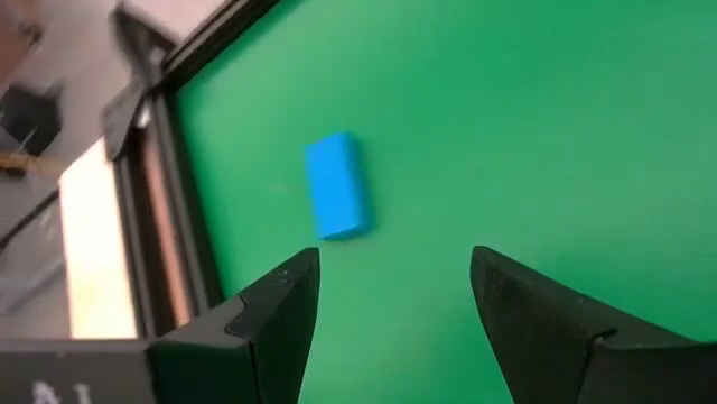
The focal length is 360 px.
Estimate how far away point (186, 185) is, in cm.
28.1
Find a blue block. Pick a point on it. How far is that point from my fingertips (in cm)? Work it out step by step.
Where the fingertips would meet: at (395, 268), depth ≈ 11.0 cm
Blue block: at (335, 184), depth ≈ 21.7 cm
Forward = object depth - fingertip depth = 21.7 - 11.0 = 10.7 cm
Right of the fingertips ≈ -2.6 cm
Down from the fingertips ≈ -3.1 cm
Distance = √(forward² + right² + down²) = √(10.7² + (-2.6)² + (-3.1)²) = 11.4 cm
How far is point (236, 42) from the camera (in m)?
0.301
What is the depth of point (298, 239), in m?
0.239
